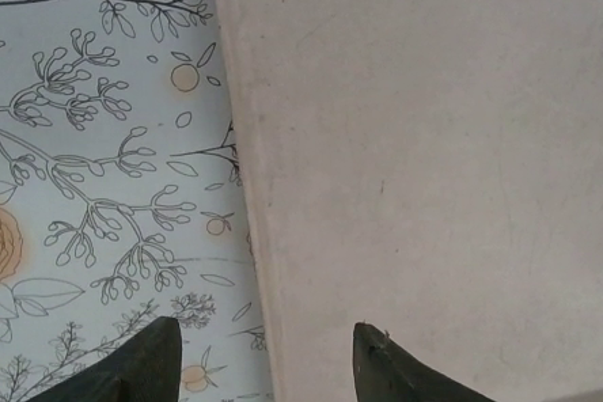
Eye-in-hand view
The gripper's remaining advance to be level with the pale pink rectangular tray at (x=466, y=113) is 9 centimeters.
From the hand's current position, the pale pink rectangular tray is to the right.
